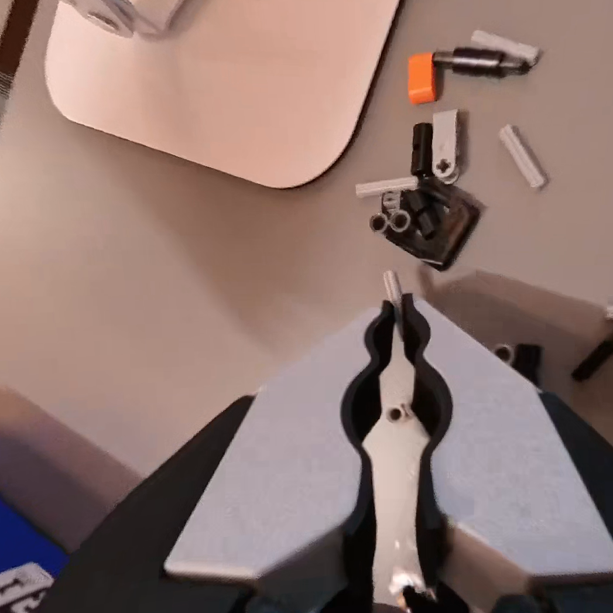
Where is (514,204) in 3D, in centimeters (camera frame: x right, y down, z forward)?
(7.0, -3.3, 15.0)

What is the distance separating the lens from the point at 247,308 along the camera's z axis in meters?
0.20

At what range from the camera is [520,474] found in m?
0.07

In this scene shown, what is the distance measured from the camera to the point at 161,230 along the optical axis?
226 millimetres

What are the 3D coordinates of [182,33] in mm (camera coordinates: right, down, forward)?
(-47, -110, 223)

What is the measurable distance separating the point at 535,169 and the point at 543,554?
0.12 m

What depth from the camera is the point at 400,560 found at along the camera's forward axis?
153 millimetres

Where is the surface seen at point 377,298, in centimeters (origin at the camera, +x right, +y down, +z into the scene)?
(2.7, -0.2, 17.2)

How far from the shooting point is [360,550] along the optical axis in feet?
0.23

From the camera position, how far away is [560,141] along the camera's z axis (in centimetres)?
14.5

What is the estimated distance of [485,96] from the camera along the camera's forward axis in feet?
0.52

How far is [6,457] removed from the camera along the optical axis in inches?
10.41

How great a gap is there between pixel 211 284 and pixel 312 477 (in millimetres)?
144

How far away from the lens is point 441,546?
6.4 cm
